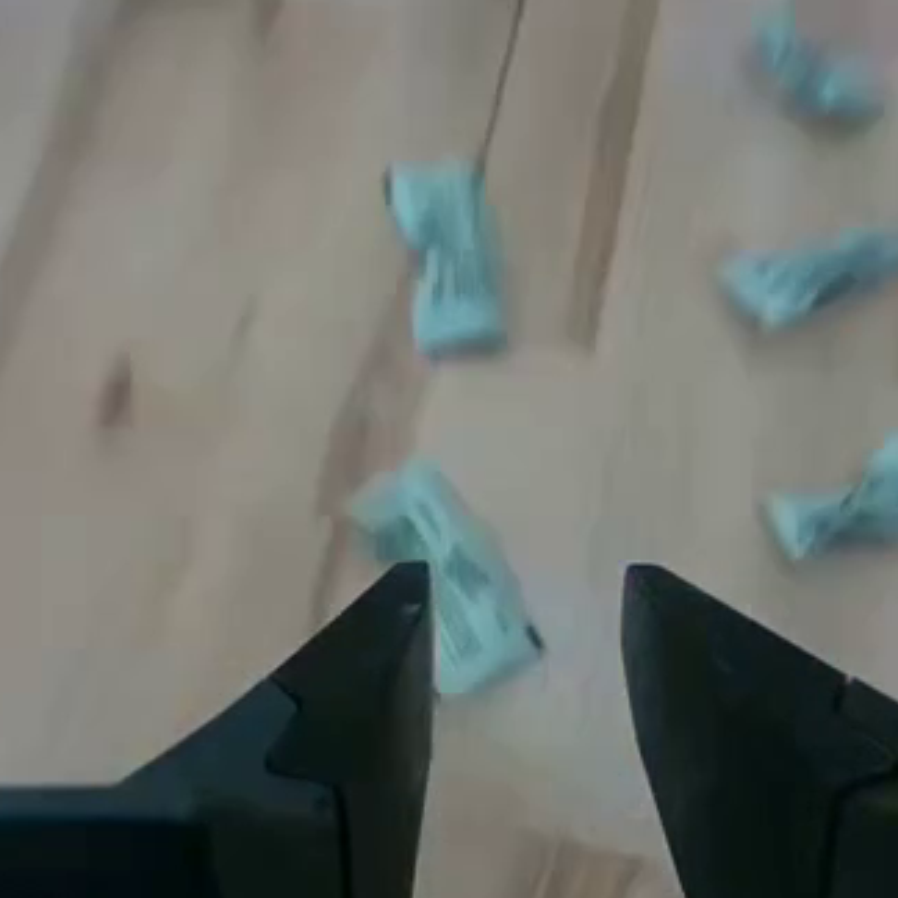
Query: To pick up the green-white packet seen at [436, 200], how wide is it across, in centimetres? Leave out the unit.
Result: 2.4
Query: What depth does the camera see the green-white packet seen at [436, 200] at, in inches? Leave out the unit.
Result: 10.6
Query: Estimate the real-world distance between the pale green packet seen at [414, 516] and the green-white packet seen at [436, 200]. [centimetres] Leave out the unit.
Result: 9.8
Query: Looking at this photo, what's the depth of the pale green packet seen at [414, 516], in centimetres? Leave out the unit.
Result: 23.7
